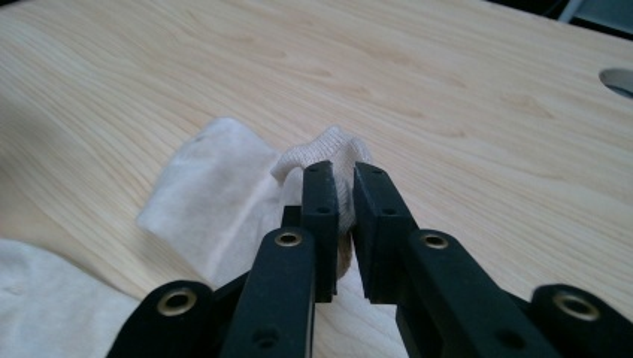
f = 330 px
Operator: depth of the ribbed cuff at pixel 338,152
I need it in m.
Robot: About 0.146 metres
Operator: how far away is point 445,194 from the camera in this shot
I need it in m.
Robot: About 0.195 metres
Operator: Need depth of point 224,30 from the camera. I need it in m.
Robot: About 0.319 metres
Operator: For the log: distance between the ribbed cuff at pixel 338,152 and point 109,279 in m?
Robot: About 0.128 metres
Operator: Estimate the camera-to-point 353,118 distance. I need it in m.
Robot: About 0.238 metres
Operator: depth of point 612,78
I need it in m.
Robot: About 0.278 metres
